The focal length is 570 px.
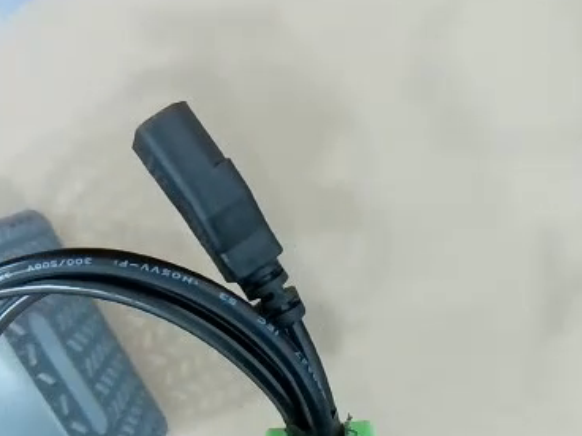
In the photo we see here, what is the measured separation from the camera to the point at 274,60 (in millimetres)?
355

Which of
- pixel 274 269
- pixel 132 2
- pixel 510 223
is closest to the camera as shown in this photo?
pixel 274 269

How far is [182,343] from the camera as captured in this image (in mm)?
397

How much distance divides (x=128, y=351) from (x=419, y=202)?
232 millimetres

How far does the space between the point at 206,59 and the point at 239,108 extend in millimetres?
39

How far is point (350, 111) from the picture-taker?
14.21 inches

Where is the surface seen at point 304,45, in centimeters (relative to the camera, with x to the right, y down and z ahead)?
(0.8, -11.0, 35.3)

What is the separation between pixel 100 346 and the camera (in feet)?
1.208

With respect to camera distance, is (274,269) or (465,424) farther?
(465,424)

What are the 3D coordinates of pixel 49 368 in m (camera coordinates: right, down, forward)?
(-0.136, 0.081, 0.294)

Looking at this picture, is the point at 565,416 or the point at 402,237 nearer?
the point at 402,237

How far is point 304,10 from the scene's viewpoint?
13.71 inches

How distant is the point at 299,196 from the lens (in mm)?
373

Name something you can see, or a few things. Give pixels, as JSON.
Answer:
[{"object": "looped cable", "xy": [97, 375]}]

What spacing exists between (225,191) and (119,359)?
0.300m

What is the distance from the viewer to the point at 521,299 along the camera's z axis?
0.383 m

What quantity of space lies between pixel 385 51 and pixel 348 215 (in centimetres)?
11.0

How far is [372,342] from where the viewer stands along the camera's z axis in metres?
0.393
